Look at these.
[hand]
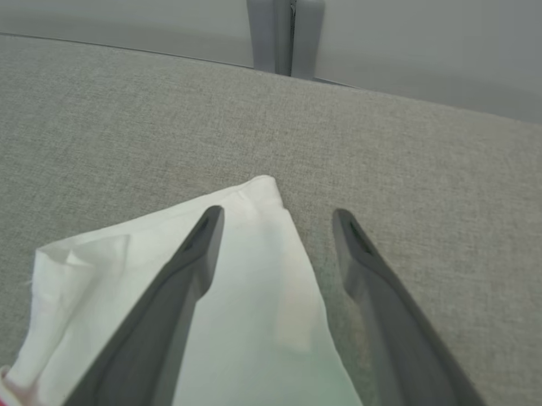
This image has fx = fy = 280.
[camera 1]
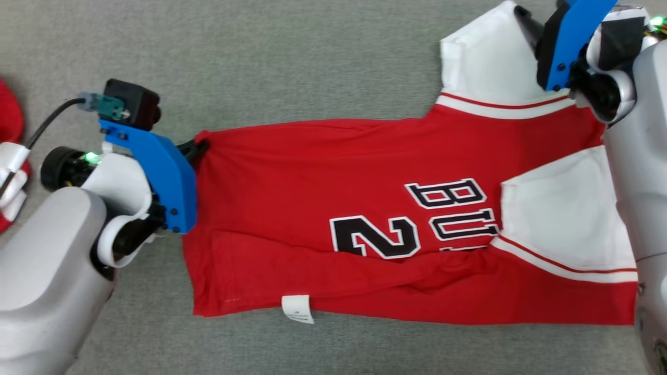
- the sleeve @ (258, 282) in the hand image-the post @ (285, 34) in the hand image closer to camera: sleeve
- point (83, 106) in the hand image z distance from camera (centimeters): 17
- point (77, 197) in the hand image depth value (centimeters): 14
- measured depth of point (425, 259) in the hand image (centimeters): 13
